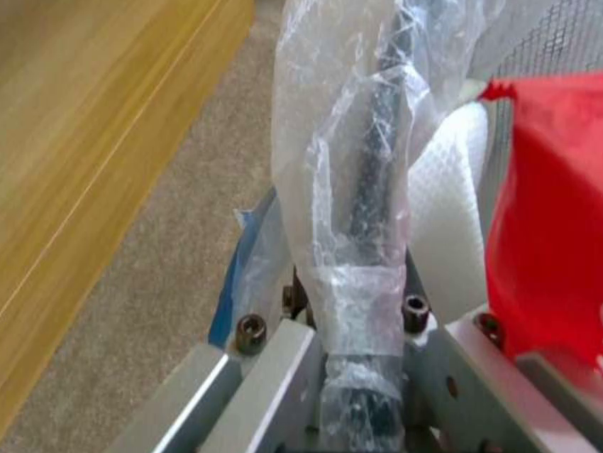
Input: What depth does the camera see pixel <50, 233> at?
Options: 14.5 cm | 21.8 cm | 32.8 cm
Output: 32.8 cm
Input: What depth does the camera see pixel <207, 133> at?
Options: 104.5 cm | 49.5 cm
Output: 49.5 cm
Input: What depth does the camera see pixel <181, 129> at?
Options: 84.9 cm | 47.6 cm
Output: 47.6 cm
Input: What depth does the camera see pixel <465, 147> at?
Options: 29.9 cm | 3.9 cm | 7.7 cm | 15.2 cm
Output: 15.2 cm
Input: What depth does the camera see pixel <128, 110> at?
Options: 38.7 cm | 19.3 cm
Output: 38.7 cm
